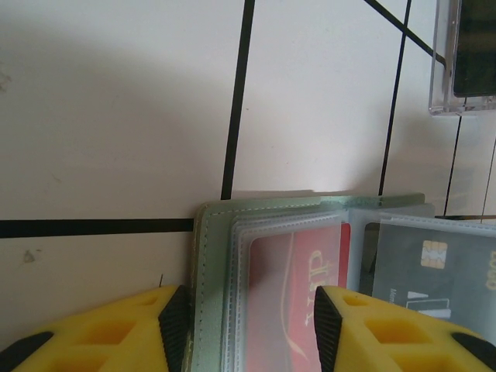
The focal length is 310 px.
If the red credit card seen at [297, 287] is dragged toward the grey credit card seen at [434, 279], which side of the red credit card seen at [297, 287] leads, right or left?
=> right
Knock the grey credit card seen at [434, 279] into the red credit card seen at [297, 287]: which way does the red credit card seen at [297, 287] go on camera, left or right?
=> left
